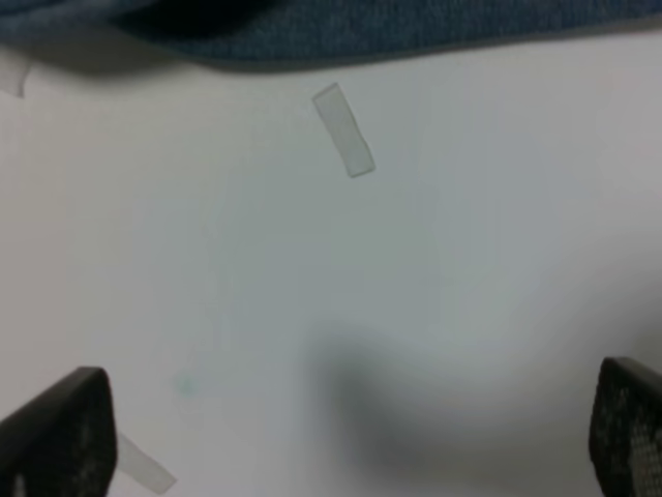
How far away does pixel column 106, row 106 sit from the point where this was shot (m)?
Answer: 0.195 meters
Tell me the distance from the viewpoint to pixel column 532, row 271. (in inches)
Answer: 8.5 inches
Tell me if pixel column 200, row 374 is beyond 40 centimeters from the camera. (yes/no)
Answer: no
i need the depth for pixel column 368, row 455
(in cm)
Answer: 23.2 centimeters
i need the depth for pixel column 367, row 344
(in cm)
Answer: 22.0 centimeters
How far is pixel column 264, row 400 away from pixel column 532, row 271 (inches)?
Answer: 4.1 inches
